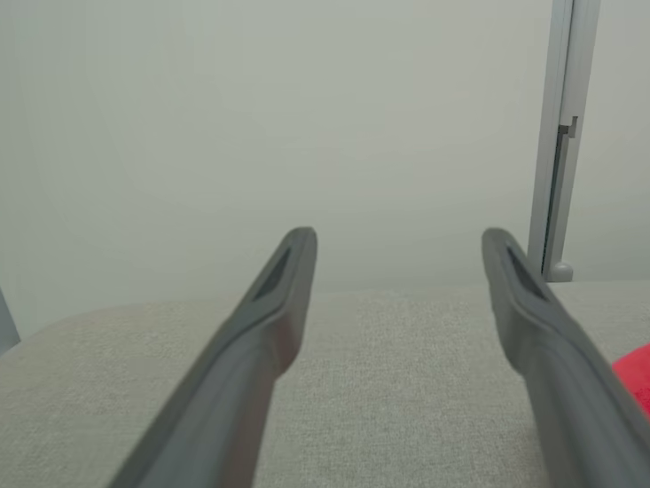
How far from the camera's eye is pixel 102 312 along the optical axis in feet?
1.816

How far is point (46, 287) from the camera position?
917 mm

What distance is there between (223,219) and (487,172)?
458 millimetres

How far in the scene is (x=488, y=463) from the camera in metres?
0.264

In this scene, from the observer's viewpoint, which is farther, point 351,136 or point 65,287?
point 65,287

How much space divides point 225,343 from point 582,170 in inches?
29.68

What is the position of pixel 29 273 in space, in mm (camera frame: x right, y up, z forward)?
(-529, -51, 908)

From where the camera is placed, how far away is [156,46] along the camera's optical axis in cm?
68.9

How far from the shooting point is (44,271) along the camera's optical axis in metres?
0.901

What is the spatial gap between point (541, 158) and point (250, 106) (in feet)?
1.573

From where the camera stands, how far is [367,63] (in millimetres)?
650

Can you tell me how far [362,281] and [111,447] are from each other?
53.4 cm

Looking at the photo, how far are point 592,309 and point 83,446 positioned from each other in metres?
0.431

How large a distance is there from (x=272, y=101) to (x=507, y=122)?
375 mm

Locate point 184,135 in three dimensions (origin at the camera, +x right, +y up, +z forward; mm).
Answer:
(-219, 176, 744)

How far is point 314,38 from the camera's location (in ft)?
2.121

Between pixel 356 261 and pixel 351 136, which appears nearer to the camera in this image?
pixel 351 136

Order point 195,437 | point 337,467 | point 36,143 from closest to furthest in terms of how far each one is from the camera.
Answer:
point 195,437 → point 337,467 → point 36,143

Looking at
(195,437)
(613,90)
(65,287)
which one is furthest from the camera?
(65,287)

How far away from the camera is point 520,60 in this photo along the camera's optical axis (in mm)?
610

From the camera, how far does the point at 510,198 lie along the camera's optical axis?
2.323 feet

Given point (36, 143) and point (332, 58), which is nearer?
point (332, 58)

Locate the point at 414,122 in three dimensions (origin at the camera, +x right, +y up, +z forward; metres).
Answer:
(0.142, 0.196, 0.677)
